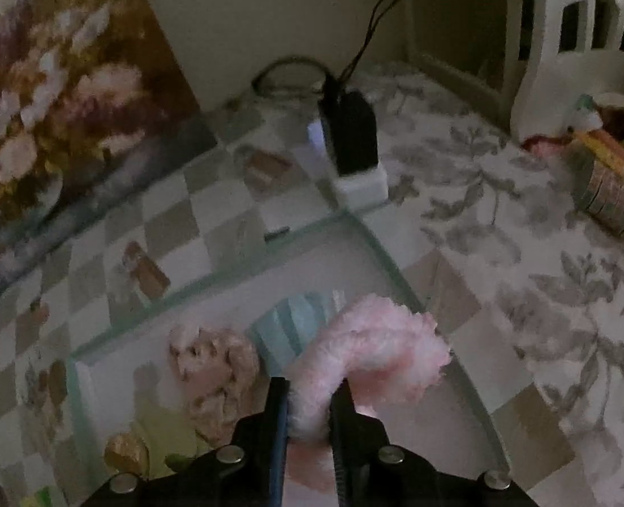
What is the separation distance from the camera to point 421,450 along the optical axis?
7.71 inches

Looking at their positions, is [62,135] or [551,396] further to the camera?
[62,135]

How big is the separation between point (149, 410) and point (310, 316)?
6.03 inches

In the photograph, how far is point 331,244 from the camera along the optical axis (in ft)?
0.97

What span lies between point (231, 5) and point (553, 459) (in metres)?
0.59

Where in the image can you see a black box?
(353, 129)

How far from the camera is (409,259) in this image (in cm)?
28.2

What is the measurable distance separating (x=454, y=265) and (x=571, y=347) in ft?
0.40

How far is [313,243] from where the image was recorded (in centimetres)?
29.6

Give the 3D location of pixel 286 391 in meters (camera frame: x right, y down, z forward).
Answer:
(-0.008, 0.045, 0.106)

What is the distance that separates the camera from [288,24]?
1.394 feet

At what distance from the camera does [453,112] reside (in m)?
0.39

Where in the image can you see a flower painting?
[13,123]

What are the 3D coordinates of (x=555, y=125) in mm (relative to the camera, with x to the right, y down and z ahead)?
(295, -166, 330)

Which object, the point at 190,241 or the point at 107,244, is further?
the point at 107,244

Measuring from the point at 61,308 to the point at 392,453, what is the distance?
414 mm

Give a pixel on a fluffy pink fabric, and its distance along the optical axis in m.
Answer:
[374, 350], 0.120 m

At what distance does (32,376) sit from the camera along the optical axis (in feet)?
0.96

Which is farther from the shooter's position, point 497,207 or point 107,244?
point 107,244

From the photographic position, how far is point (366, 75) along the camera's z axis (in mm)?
469
